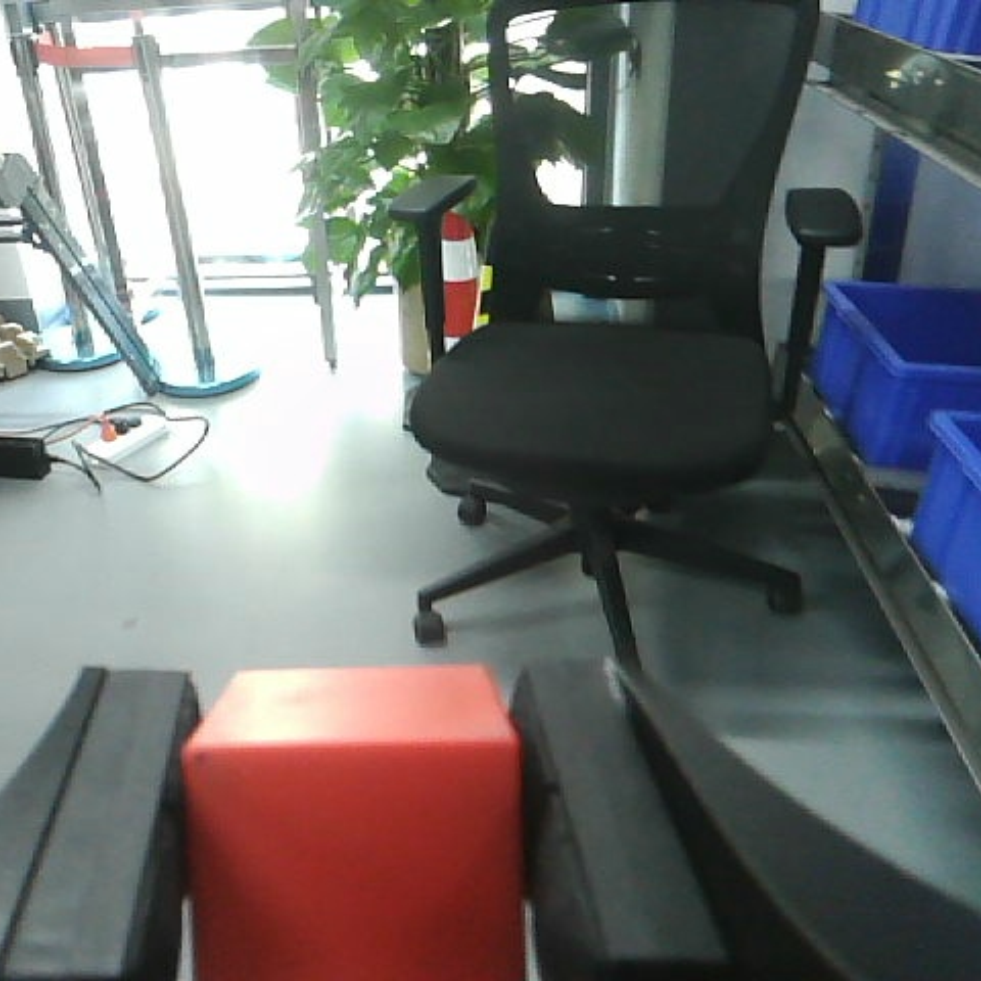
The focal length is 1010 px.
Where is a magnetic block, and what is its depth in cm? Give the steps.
Pixel: (352, 838)
Edges: (187, 826), (522, 822)
Span in pixels = sqrt((522 - 187)**2 + (826 - 822)**2) = 335 px
True span ~ 3.0 cm
Depth = focal length * true span / span in pixels = 1010 * 3.0 / 335 = 9.0 cm
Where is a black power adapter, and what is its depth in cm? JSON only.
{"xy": [13, 452], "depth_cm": 223.6}
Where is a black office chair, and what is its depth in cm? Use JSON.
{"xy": [597, 401], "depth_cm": 136.0}
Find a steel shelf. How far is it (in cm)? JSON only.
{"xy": [888, 561], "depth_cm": 122.4}
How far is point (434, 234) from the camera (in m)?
1.49
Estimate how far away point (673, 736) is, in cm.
8.7
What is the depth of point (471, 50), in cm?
215.4
